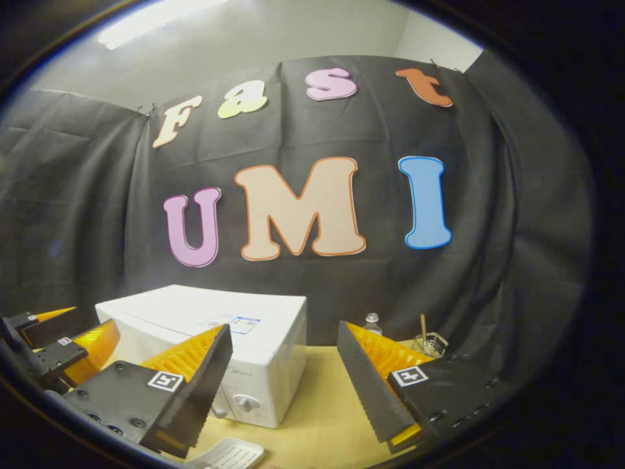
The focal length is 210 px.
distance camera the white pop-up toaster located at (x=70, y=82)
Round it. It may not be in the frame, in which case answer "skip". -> skip
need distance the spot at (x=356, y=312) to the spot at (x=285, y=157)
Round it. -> approx 56 cm
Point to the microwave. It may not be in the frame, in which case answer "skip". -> (x=269, y=344)
